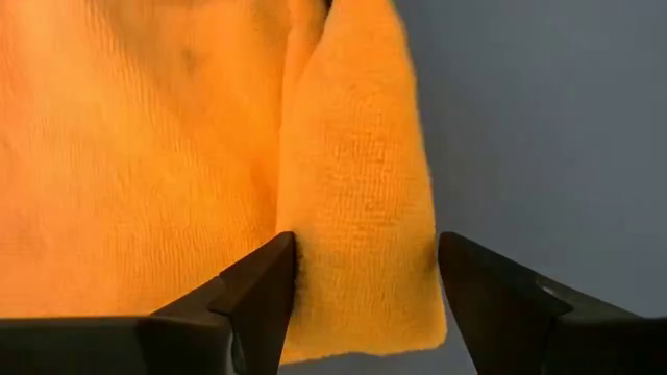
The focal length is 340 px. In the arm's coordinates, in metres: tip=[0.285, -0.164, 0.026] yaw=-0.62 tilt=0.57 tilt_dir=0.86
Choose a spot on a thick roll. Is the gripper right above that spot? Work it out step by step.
Thick roll: at (359, 208)
Where the gripper would land: (367, 249)
Gap right in the picture ≈ -0.004 m
Gap up in the picture ≈ 0.012 m
Picture right, in the arm's axes = (cos(yaw), sin(yaw)) = (cos(-0.62), sin(-0.62)) = (0.814, -0.581)
Picture up, in the arm's axes = (-sin(yaw), cos(yaw)) = (0.581, 0.814)
Move = gap right × picture right + gap up × picture up = -0.004 × (0.814, -0.581) + 0.012 × (0.581, 0.814) = (0.004, 0.012) m
Target = tip + move = (0.285, -0.164) + (0.004, 0.012) = (0.289, -0.152) m
Distance to move = √(0.004² + 0.012²) = 0.013 m
Lined up (within 0.02 m)? 0.013 < 0.02, so yes
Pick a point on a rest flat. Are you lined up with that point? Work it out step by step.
Rest flat: at (136, 156)
Where the gripper would land: (367, 249)
Gap right in the picture ≈ -0.087 m
Gap up in the picture ≈ 0.036 m
Picture right, in the arm's axes = (cos(yaw), sin(yaw)) = (cos(-0.62), sin(-0.62)) = (0.814, -0.581)
Picture up, in the arm's axes = (-sin(yaw), cos(yaw)) = (0.581, 0.814)
Move = gap right × picture right + gap up × picture up = -0.087 × (0.814, -0.581) + 0.036 × (0.581, 0.814) = (-0.050, 0.080) m
Target = tip + move = (0.285, -0.164) + (-0.050, 0.080) = (0.235, -0.084) m
Distance to move = √((-0.050)² + 0.080²) = 0.094 m
Lined up (within 0.02 m)? 0.094 ≥ 0.02, so no
